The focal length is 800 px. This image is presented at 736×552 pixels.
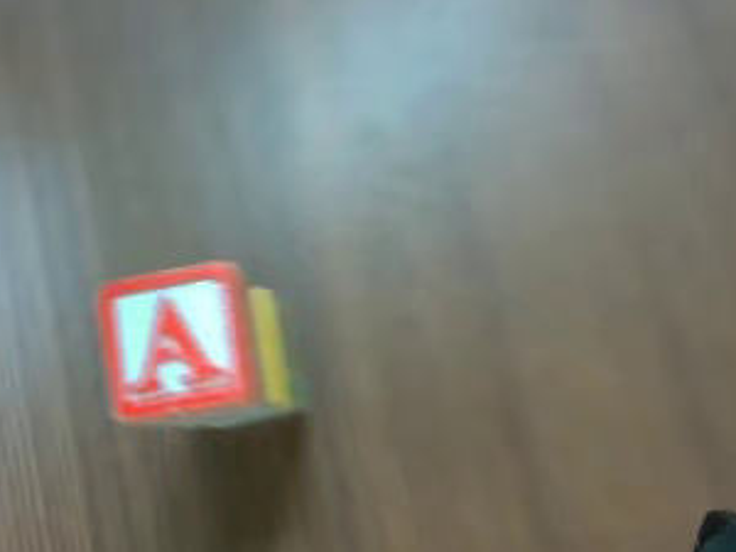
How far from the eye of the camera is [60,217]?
26.2 cm

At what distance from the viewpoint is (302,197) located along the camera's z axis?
0.262 meters

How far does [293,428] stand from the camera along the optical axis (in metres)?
0.248

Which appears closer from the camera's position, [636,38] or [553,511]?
[553,511]

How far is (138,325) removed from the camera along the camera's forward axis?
16.2 cm

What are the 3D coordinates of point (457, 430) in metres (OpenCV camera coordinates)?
(0.027, 0.047, 0.248)

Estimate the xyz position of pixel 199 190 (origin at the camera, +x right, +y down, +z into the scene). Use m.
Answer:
(-0.057, -0.029, 0.263)

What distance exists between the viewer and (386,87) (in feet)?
0.885

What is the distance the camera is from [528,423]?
9.75 inches

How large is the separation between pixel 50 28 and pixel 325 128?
0.107 meters

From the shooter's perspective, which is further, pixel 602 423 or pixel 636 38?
pixel 636 38

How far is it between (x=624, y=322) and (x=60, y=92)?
0.669 feet

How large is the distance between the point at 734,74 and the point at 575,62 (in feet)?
0.169

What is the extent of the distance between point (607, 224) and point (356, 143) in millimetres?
85

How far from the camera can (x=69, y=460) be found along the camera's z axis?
24.6 cm

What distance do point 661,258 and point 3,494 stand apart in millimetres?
220

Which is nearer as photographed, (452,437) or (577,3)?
(452,437)

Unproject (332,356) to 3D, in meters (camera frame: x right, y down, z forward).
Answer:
(-0.012, 0.025, 0.252)

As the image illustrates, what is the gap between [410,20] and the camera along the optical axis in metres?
0.275

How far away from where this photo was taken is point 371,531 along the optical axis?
0.242 meters

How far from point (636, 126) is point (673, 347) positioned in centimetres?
7.2
